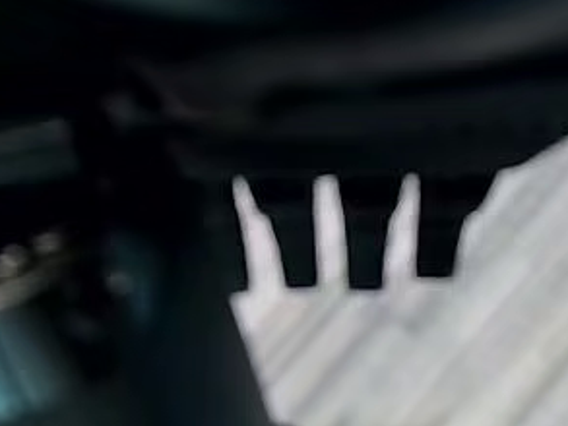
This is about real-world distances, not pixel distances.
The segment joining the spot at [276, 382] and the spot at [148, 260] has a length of 0.60 metres.
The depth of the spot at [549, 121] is 0.07 metres.
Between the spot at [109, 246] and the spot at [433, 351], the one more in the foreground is the spot at [109, 246].
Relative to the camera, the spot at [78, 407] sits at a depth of 0.07 metres.
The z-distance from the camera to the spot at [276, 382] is 0.65 metres.
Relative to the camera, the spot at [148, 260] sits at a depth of 0.07 metres.
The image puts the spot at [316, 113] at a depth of 0.07 metres.
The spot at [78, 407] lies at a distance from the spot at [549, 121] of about 0.06 metres.
